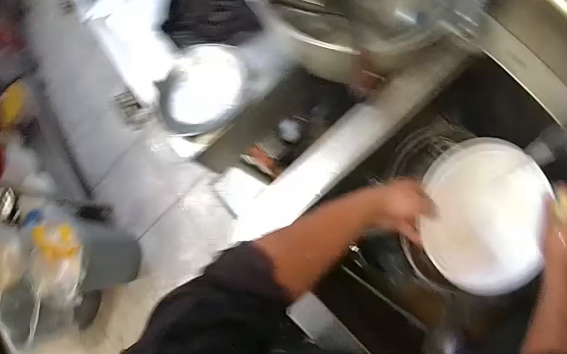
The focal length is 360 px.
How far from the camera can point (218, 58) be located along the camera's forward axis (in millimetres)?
709

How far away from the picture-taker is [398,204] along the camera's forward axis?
1.577ft

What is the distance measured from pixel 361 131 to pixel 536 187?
300 mm

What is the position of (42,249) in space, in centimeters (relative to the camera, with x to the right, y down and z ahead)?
(-95.9, 28.2, 116.8)

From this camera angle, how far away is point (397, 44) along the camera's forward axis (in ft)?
1.507

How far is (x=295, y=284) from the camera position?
397mm

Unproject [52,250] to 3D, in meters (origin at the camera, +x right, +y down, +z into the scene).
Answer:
(-0.892, 0.276, 1.158)

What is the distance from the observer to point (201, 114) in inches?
28.94

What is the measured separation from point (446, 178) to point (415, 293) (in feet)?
1.297

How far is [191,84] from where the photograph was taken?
2.390ft

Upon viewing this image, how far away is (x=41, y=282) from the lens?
1.166 metres

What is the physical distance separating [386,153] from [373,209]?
1.148 feet

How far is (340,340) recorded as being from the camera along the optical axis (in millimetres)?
531

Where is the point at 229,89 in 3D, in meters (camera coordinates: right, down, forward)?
(-0.110, -0.178, 0.713)

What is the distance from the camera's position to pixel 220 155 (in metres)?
0.883
